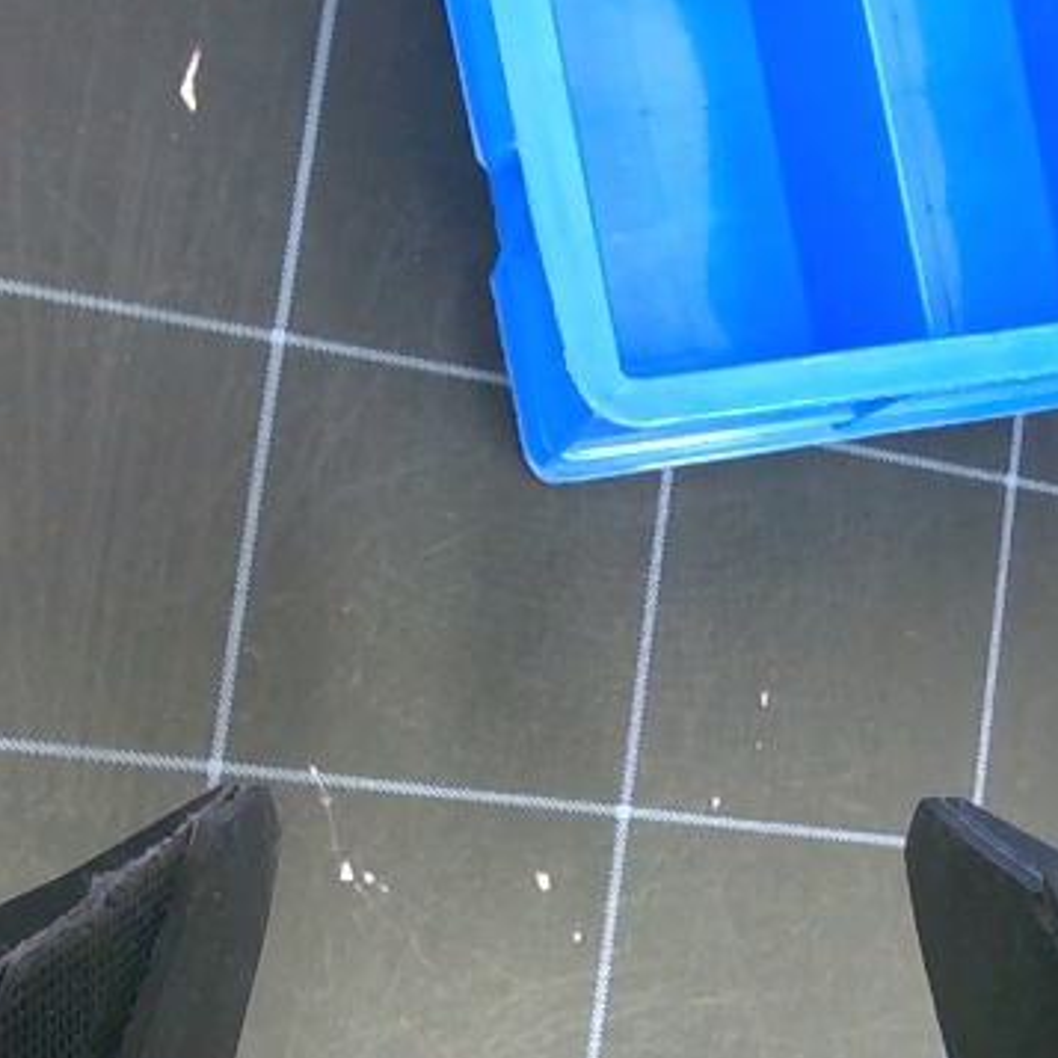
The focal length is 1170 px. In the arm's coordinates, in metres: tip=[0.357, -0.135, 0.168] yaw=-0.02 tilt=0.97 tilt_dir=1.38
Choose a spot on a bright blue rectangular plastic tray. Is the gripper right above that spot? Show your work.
Bright blue rectangular plastic tray: at (813, 203)
Where the gripper would land: (448, 796)
Gap right in the image ≈ 0.092 m
Gap up in the image ≈ 0.156 m
Image right, in the arm's axes = (cos(yaw), sin(yaw)) = (cos(-0.02), sin(-0.02)) = (1.000, -0.020)
Image up, in the arm's axes = (-sin(yaw), cos(yaw)) = (0.020, 1.000)
Move = gap right × image right + gap up × image up = 0.092 × (1.000, -0.020) + 0.156 × (0.020, 1.000) = (0.095, 0.154) m
New position = tip + move = (0.357, -0.135) + (0.095, 0.154) = (0.452, 0.019) m
Length of the move = √(0.095² + 0.154²) = 0.181 m
Lined up (within 0.02 m)? 0.181 ≥ 0.02, so no
